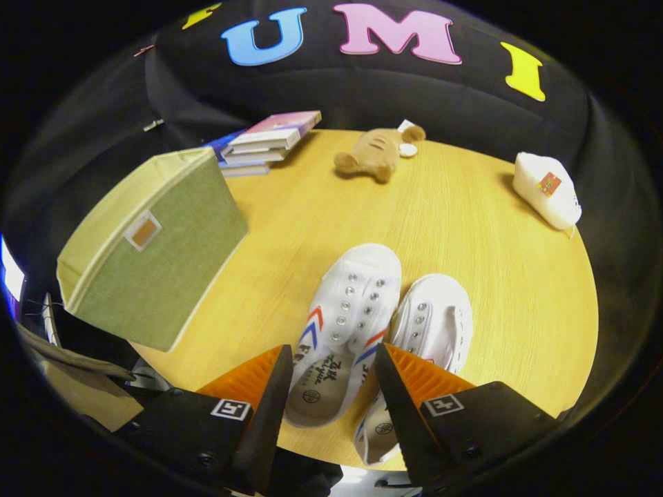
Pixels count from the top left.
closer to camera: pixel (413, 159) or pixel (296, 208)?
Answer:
pixel (296, 208)
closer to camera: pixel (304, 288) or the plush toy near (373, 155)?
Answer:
pixel (304, 288)
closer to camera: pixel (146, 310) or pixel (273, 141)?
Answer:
pixel (146, 310)
